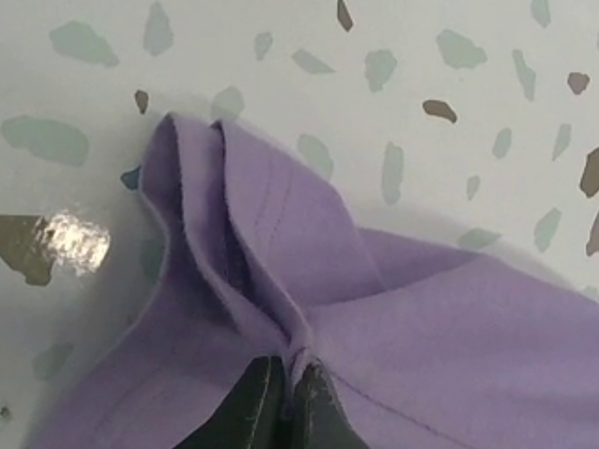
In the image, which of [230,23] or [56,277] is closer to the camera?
[56,277]

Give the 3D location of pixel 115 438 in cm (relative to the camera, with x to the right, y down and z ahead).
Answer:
(-4.8, 5.6, 18.9)

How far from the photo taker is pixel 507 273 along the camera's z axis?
0.763ft

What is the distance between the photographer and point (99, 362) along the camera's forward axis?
0.191 m

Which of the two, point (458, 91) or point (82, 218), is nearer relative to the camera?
point (82, 218)

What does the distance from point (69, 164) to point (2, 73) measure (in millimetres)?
27

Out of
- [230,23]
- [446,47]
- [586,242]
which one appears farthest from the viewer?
[586,242]

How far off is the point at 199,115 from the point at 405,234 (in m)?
0.076

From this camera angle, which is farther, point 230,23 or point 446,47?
point 446,47

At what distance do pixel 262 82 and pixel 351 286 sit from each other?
6.5cm

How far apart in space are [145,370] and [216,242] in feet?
0.128

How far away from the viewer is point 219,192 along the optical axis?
19.7 centimetres

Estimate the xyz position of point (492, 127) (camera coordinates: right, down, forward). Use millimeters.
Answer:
(67, -33, 249)

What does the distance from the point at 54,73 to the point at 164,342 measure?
75 millimetres

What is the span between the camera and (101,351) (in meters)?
0.192

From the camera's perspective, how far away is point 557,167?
26.2 centimetres

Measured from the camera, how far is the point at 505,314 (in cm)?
23.2

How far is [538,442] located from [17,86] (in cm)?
20.0

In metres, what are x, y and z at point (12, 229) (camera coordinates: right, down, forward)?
(-0.071, 0.001, 0.182)

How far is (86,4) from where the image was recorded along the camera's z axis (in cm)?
19.0

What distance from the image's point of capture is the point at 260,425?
0.341 feet

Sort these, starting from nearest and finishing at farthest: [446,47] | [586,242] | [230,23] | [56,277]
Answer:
1. [56,277]
2. [230,23]
3. [446,47]
4. [586,242]

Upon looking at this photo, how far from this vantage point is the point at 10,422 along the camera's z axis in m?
0.182
